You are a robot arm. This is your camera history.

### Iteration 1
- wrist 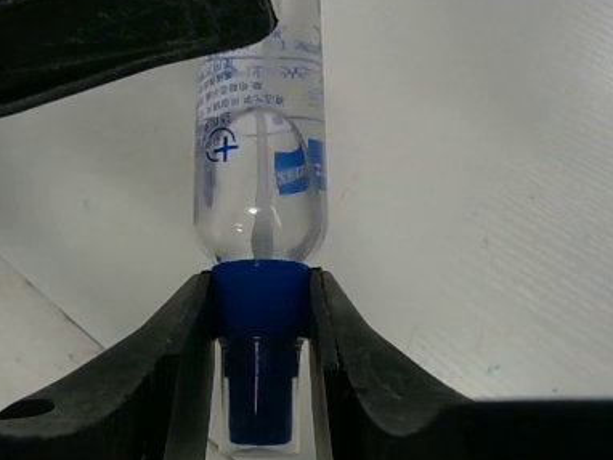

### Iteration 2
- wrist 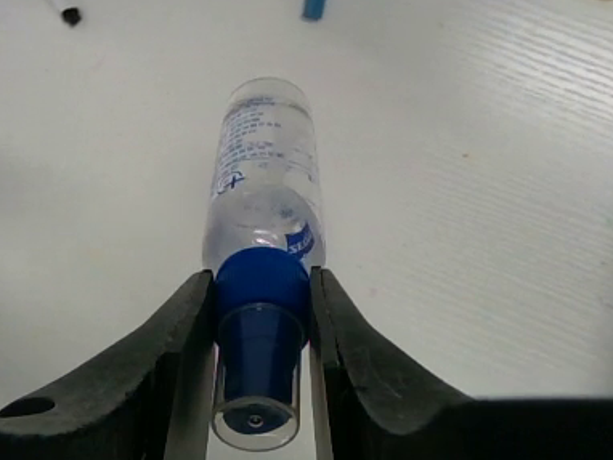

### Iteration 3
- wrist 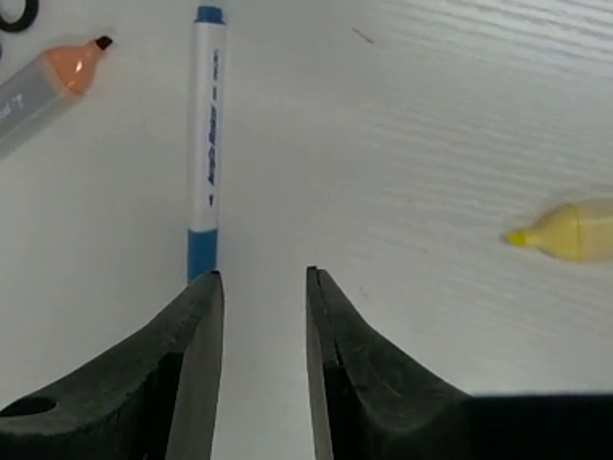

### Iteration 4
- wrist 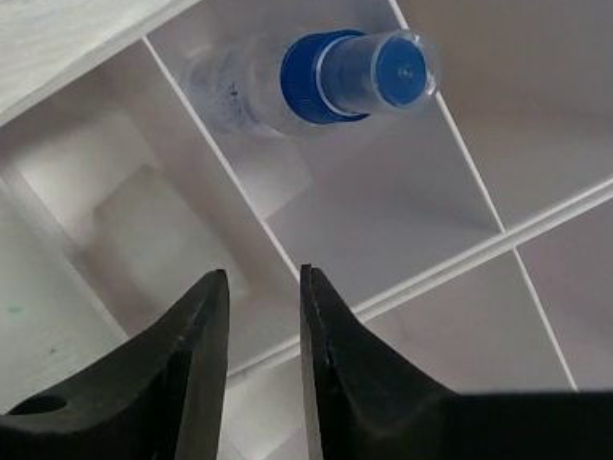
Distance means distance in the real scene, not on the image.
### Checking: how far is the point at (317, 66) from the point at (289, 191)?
0.118 m

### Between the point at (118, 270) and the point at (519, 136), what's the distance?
0.152 m

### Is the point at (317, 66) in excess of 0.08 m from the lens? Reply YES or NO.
YES

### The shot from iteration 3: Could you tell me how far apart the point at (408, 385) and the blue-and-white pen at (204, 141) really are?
0.197 m

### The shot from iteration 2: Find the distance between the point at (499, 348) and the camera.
0.352 m

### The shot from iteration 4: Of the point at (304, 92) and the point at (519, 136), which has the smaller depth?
the point at (304, 92)

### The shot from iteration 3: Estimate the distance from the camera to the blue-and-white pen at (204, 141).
0.263 m

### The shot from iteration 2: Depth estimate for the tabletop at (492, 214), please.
0.349 m

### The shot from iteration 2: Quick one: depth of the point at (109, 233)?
0.404 m

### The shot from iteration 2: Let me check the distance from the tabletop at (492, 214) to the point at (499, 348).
0.074 m

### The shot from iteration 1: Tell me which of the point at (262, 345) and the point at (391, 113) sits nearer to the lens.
the point at (262, 345)

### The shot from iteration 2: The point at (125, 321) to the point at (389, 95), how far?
0.216 m

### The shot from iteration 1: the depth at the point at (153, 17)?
0.139 m

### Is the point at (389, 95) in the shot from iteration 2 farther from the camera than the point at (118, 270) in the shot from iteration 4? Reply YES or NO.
YES

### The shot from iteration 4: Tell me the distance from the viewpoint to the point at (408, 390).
0.080 m

